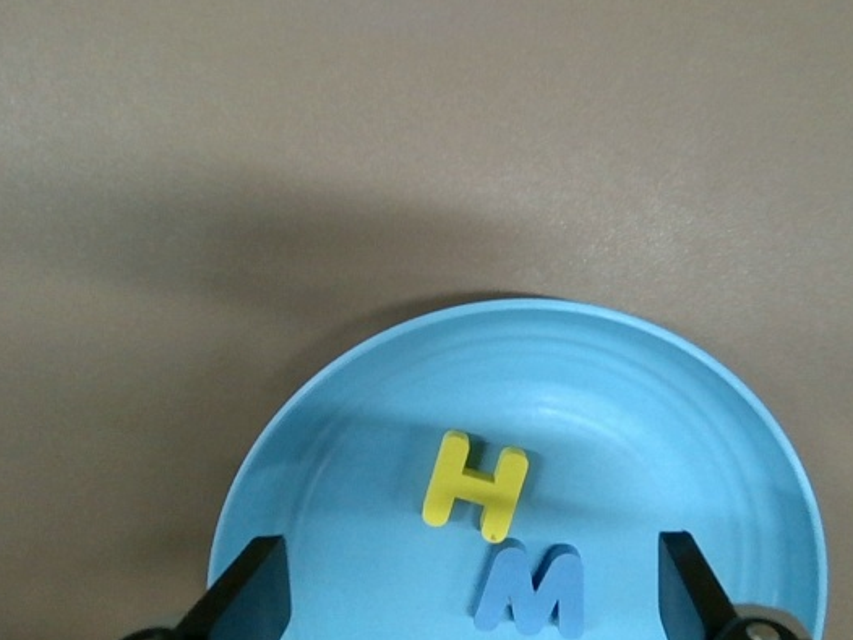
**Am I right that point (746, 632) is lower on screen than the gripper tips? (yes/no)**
yes

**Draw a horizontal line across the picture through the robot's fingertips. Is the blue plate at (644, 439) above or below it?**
above

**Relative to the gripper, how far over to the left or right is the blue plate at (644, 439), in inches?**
right 2.2in

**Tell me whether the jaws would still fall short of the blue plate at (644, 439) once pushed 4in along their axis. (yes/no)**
no

